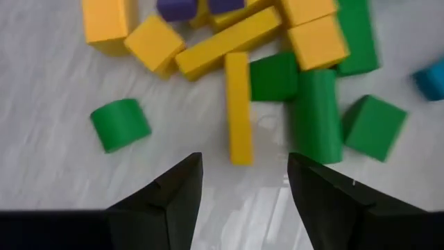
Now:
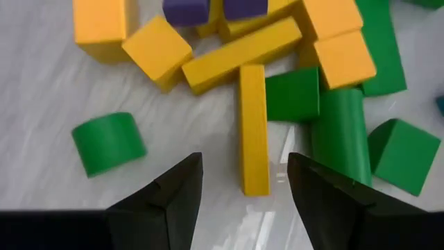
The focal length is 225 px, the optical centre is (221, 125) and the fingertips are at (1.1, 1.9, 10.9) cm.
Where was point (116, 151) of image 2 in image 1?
[127, 132]
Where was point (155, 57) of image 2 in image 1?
[152, 50]
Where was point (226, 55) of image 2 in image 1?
[213, 45]
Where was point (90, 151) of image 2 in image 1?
[106, 131]
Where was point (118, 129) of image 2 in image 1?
[127, 113]
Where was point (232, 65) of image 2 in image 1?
[218, 53]
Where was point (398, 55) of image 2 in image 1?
[372, 36]
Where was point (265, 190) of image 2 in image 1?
[249, 160]
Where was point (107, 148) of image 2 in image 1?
[119, 129]
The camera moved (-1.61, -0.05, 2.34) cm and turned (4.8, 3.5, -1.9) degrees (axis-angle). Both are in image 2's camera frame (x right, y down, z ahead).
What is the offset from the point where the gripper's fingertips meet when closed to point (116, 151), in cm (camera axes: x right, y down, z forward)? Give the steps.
Match in image 1: (127, 132)
Lens distortion: small
Corrected for the turn = (127, 132) rotated by (-4.8, -3.5, 1.9) degrees = (109, 148)
Parallax in x = 109 − 116 = -7 px, too small to triangulate
Estimated depth ≈ 12.9 cm
Right of the camera = (x − centre x) × depth ÷ focal length = (116 − 221) × 12.9 ÷ 225 = -6.0 cm
Down from the camera = (y − centre y) × depth ÷ focal length = (151 − 125) × 12.9 ÷ 225 = 1.5 cm
Offset = (right, down, depth) − fingertips = (-6.0, 1.5, 12.9) − (1.1, 1.9, 10.9) = (-7.1, -0.4, 2.0) cm
Between the fingers? no
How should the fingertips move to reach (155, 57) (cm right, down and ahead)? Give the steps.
Match in image 1: (152, 50)
Lens distortion: small
Corrected for the turn = (152, 50) rotated by (-4.8, -3.5, 1.9) degrees = (141, 67)
Parallax in x = 141 − 155 = -14 px
Pixels from centre = 141 − 221 = -80 px
Depth = (focal length × move right − pixels from centre × move ahead) ÷ parallax = (225 × (-1.61) − (-80) × 2.34) ÷ (-14) = (-362.25 − (-187.2)) ÷ (-14) = -175.05 ÷ (-14) = 12.5 cm
Right of the camera = (x − centre x) × depth ÷ focal length = (155 − 221) × 12.5 ÷ 225 = -3.7 cm
Down from the camera = (y − centre y) × depth ÷ focal length = (57 − 125) × 12.5 ÷ 225 = -3.8 cm
Offset = (right, down, depth) − fingertips = (-3.7, -3.8, 12.5) − (1.1, 1.9, 10.9) = (-4.8, -5.7, 1.6) cm
Between the fingers? no
